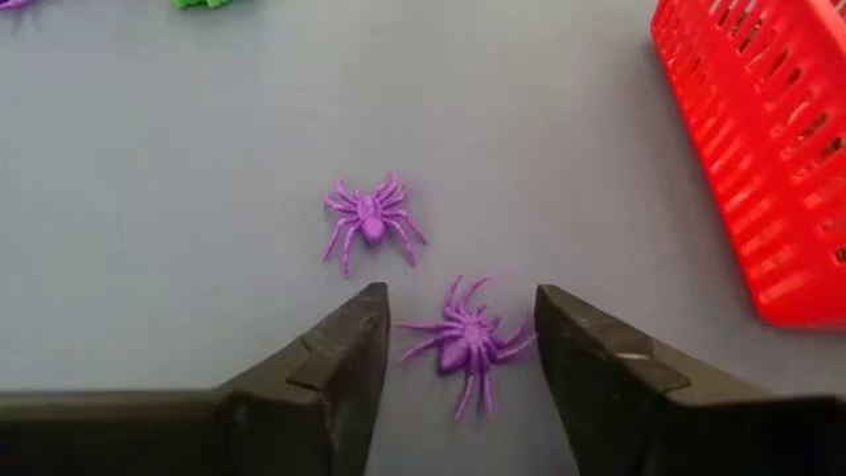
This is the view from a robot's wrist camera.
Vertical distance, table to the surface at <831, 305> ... 22 mm
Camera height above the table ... 107 mm
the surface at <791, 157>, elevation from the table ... 32 mm
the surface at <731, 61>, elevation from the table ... 29 mm
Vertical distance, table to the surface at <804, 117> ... 39 mm
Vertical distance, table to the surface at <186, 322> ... 0 mm
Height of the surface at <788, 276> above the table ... 16 mm
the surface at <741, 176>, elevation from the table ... 15 mm
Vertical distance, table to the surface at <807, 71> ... 45 mm
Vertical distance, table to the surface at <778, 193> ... 24 mm
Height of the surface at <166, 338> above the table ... 0 mm
